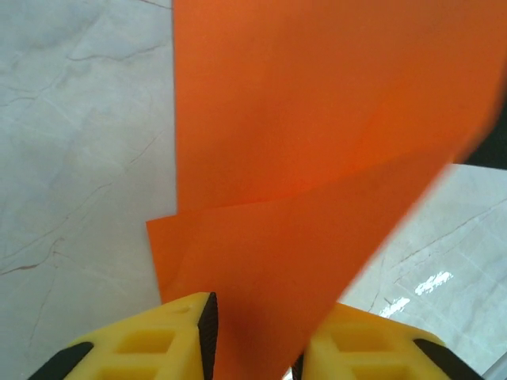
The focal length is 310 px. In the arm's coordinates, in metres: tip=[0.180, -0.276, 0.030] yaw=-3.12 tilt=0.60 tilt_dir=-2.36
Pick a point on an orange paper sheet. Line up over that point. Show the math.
Orange paper sheet: at (322, 110)
Going straight down, the gripper lands at: (251, 308)
Gap right in the picture ~ 0.028 m
Gap up in the picture ~ 0.061 m
Picture right, in the arm's axes = (cos(yaw), sin(yaw)) = (cos(-3.12), sin(-3.12)) = (-1.000, -0.022)
Picture up, in the arm's axes = (-sin(yaw), cos(yaw)) = (0.022, -1.000)
Move = gap right * picture right + gap up * picture up = 0.028 * (-1.000, -0.022) + 0.061 * (0.022, -1.000) = (-0.027, -0.062) m
Goal = tip + move = (0.180, -0.276) + (-0.027, -0.062) = (0.153, -0.338) m
Length of the move = sqrt((-0.027)**2 + (-0.062)**2) = 0.068 m
Lined up to begin with (within 0.02 m)? 0.068 >= 0.02, so no
